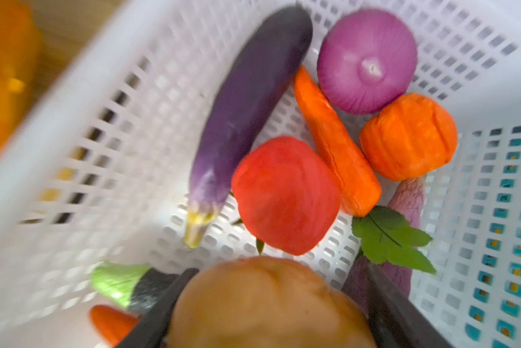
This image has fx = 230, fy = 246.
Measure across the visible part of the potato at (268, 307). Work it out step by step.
Physical span ≈ 5.9 cm
Edges: (175, 307), (359, 307)
Span in the image = 359 − 175 = 184 px
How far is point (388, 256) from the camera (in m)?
0.152
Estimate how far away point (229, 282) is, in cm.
6.7
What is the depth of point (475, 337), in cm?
13.4
